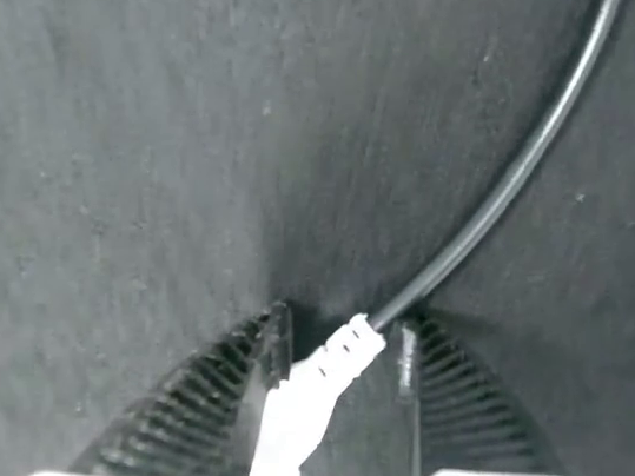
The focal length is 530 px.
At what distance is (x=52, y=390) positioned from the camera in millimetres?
126

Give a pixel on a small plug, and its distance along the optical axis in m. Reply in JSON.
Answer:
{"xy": [313, 403], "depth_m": 0.120}

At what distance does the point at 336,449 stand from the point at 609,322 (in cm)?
6.8

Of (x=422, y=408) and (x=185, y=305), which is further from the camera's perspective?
(x=185, y=305)

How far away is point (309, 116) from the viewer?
10.0 cm

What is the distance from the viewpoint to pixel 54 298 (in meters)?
0.119

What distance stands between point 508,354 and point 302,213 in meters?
0.055

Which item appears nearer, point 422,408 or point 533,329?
point 422,408

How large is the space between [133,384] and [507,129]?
9.8 cm

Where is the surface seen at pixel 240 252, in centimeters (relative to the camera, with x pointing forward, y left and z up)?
(11.1, 1.6, -0.3)

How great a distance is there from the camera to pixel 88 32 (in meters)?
0.098

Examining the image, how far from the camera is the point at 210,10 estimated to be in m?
0.095

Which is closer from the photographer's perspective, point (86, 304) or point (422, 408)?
point (422, 408)

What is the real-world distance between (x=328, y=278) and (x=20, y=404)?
8.0 centimetres

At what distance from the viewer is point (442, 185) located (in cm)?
10.4

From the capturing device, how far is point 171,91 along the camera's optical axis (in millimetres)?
101

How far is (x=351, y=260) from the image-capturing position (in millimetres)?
111

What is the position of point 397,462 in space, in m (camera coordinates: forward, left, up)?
(0.128, -0.019, -0.054)
